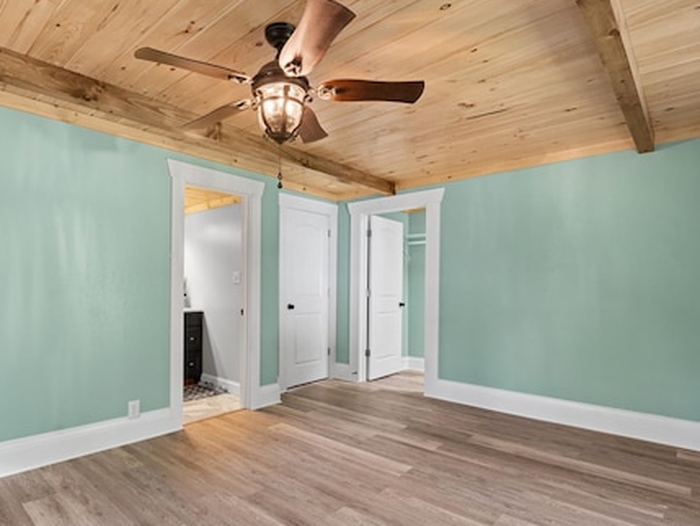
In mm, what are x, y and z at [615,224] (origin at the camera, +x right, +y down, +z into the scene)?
(2116, -290, 3898)

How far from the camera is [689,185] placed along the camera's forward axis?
366cm

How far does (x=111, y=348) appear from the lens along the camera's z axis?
2785 millimetres

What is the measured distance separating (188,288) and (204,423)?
2107 millimetres

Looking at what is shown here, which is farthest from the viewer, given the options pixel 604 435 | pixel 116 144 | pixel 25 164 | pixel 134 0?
pixel 604 435

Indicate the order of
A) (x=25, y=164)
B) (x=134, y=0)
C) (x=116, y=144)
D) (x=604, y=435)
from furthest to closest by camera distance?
1. (x=604, y=435)
2. (x=116, y=144)
3. (x=25, y=164)
4. (x=134, y=0)

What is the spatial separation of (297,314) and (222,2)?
358 cm

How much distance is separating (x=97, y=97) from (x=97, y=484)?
2.33 m

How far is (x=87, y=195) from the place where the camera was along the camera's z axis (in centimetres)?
271

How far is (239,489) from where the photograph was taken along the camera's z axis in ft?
7.52

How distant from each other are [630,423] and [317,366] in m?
3.02

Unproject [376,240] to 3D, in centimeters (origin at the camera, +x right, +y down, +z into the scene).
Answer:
(27, -26, 543)

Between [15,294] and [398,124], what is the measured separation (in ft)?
9.46

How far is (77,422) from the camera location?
2559mm

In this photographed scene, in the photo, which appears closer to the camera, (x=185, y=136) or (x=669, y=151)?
(x=185, y=136)

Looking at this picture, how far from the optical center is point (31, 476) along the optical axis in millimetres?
2210

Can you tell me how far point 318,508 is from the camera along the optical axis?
7.10 feet

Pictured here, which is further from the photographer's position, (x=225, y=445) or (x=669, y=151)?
(x=669, y=151)

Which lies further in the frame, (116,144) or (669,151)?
(669,151)

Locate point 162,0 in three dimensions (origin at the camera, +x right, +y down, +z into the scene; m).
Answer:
(-0.82, -1.13, 1.78)

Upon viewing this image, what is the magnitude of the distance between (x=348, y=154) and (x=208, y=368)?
2.89 m

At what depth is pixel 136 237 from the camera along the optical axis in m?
2.97

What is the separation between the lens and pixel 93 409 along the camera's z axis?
104 inches
